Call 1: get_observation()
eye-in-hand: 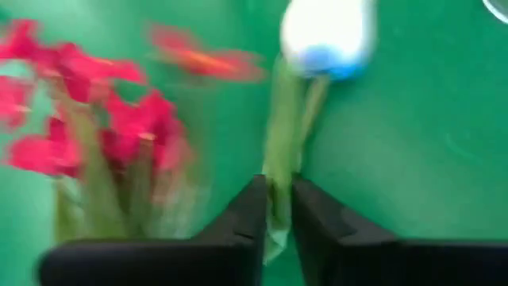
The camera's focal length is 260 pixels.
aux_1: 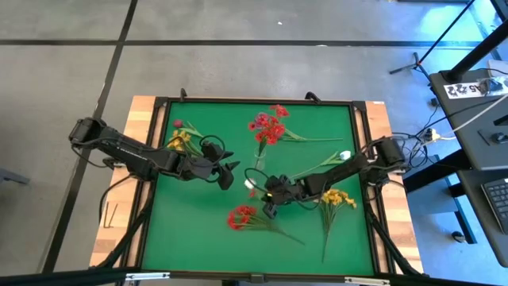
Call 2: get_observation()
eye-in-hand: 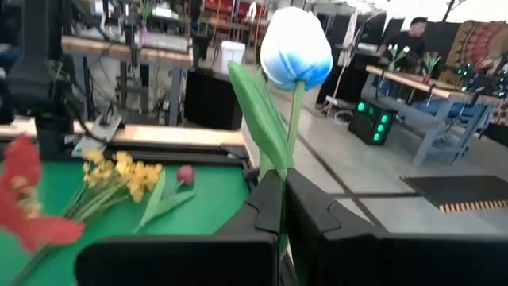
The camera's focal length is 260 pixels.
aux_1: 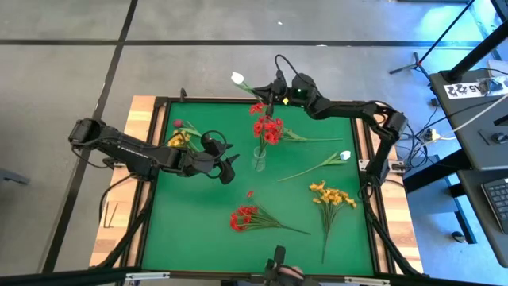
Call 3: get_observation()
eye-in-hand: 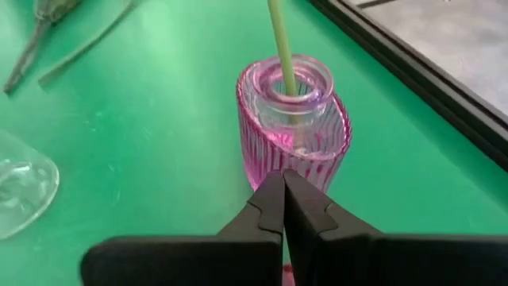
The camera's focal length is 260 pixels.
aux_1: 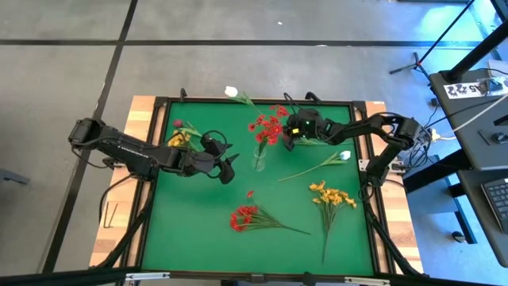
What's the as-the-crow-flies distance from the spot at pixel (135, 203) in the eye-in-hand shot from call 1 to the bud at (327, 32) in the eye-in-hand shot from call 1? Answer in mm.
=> My estimate is 115mm.
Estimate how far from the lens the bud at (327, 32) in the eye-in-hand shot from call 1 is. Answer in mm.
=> Estimated at 108mm.
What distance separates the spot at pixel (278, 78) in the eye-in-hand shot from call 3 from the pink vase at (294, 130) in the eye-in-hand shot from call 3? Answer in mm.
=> Around 29mm.
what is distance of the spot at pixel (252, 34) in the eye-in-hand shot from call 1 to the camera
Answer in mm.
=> About 146mm.
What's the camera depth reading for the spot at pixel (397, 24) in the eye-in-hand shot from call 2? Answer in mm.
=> The spot at pixel (397, 24) in the eye-in-hand shot from call 2 sits about 3114mm away.
